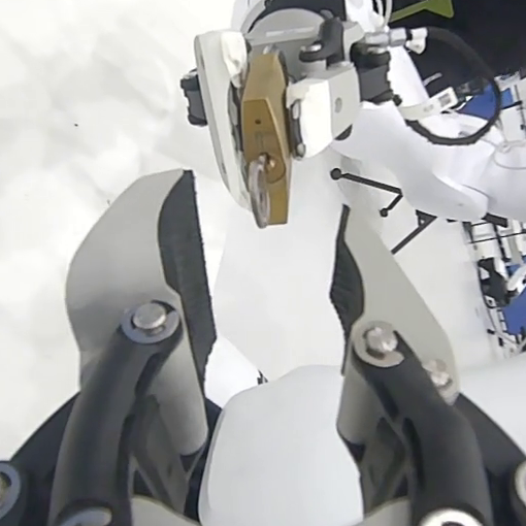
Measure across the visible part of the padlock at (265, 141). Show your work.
Physical span ≈ 5.4 cm
Opposite edges: (259, 52), (271, 224)
Span in the image = √((271 - 259)² + (224 - 52)²) = 172 px
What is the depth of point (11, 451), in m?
0.267
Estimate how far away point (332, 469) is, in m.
0.413
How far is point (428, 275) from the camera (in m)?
3.848
